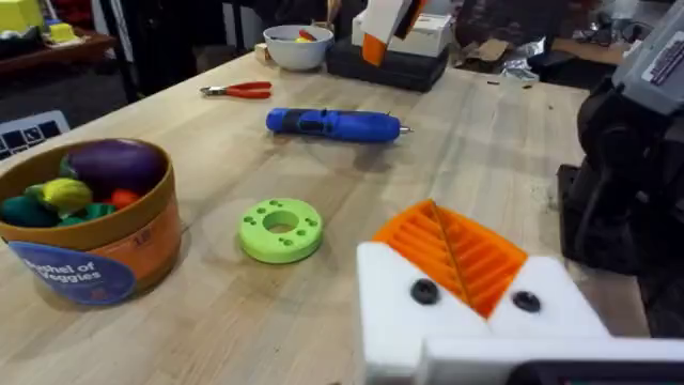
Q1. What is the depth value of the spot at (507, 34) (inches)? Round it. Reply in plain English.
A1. The z-distance from the camera to the spot at (507, 34) is 69 inches.

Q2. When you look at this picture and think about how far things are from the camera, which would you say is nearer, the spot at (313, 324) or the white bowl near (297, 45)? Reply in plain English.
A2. Weighing the spot at (313, 324) against the white bowl near (297, 45) for camera distance, the nearer is the spot at (313, 324).

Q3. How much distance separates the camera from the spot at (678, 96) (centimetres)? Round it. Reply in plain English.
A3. Seen from the camera, the spot at (678, 96) lies at a depth of 32 centimetres.

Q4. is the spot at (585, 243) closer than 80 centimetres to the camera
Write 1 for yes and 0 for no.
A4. 1

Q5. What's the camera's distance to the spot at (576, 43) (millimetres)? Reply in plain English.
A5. In this image, the depth of the spot at (576, 43) is roughly 1669 millimetres.

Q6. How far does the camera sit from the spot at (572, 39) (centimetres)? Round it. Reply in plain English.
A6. The spot at (572, 39) appears at a camera distance of 172 centimetres.

